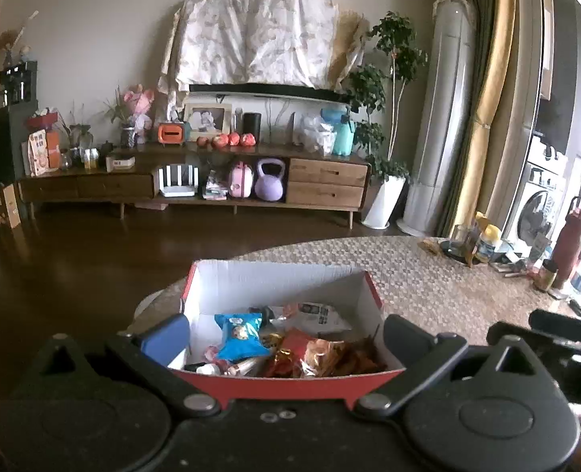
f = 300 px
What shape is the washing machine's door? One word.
Round
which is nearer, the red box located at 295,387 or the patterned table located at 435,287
The red box
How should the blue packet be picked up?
Gently pinch it from above
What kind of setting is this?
It is an indoor living space with a table, a long wooden sideboard and curtains.
